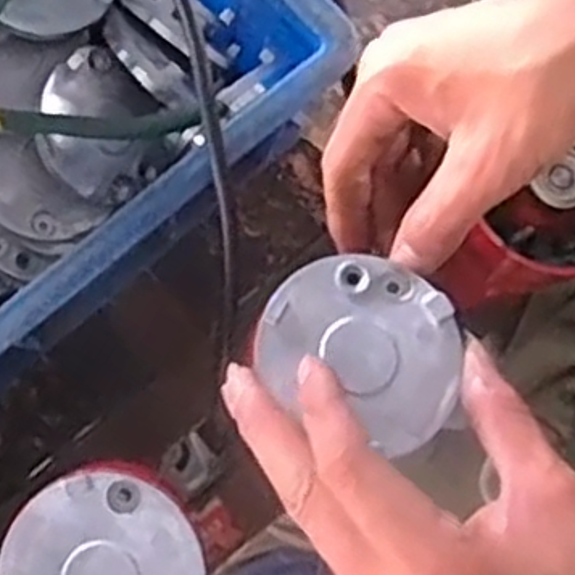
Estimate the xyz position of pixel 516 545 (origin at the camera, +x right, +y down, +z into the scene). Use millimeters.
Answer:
(70, 79, 335)

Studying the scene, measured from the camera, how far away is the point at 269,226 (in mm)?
565

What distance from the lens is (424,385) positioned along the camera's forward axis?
0.381 m

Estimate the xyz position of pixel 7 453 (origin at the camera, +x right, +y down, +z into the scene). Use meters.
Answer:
(-0.150, 0.089, 0.534)

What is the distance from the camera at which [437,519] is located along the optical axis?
1.096ft

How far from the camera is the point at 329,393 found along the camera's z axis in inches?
13.95

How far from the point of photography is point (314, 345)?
0.379 meters

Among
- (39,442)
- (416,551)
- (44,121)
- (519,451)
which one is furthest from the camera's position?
(39,442)

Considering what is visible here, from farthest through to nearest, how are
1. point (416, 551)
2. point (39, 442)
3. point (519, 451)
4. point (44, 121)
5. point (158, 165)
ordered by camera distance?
point (39, 442), point (158, 165), point (44, 121), point (519, 451), point (416, 551)

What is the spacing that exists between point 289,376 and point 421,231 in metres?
0.073

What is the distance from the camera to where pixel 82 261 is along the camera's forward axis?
407 millimetres

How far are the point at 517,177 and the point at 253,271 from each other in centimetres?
22.6

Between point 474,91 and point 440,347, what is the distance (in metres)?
0.095

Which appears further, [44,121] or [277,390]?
[44,121]

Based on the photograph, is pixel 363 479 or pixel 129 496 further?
pixel 129 496

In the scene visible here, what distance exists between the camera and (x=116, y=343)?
559mm

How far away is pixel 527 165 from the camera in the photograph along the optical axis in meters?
0.358

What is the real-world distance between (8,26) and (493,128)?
0.223 meters

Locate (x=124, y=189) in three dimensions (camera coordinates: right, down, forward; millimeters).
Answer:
(-76, -46, 464)

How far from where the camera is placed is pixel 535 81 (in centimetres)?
34.4

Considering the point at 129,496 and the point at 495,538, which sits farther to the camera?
the point at 129,496

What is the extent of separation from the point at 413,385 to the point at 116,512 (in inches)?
4.66

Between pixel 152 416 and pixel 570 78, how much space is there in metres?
0.308
